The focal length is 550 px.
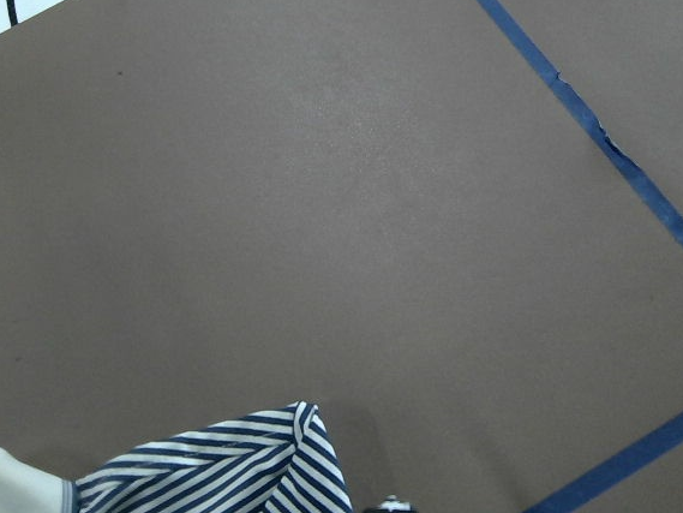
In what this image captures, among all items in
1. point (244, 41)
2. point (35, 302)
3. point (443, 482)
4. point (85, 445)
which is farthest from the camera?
point (244, 41)

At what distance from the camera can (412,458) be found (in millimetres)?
257

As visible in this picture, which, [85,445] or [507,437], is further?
[85,445]

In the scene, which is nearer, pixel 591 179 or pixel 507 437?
pixel 507 437

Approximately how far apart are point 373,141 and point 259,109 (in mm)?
71

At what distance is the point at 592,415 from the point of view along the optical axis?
0.252 meters

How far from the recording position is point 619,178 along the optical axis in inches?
11.23

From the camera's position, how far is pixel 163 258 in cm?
30.2

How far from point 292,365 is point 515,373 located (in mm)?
107

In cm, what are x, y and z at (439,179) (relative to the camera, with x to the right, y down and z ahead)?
(5.3, -4.1, 29.7)

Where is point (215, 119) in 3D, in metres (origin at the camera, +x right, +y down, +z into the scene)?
(-0.074, -0.081, 0.326)

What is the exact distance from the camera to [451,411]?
0.261 meters

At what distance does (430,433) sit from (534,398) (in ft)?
0.167

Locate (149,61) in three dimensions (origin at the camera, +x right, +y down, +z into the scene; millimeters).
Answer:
(-120, -122, 345)

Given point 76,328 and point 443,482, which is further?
point 76,328

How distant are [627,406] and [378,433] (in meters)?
0.113

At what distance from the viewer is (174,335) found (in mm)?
288

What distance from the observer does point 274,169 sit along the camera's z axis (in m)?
0.311

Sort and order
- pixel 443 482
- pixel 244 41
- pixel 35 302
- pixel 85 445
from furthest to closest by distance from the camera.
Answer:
pixel 244 41 → pixel 35 302 → pixel 85 445 → pixel 443 482

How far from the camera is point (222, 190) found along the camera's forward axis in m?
0.311

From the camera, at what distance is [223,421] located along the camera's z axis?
0.894 feet

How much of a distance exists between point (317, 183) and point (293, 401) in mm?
116
